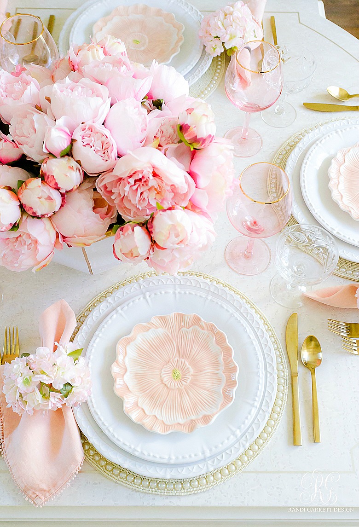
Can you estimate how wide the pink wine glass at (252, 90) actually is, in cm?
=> 9.9 centimetres
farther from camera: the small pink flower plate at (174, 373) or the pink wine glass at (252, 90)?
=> the pink wine glass
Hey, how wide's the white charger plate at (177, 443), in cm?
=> 30.6 centimetres
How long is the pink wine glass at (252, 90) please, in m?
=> 0.209 metres
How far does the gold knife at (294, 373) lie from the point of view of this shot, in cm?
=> 103.9 centimetres
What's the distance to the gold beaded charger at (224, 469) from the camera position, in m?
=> 0.974 metres
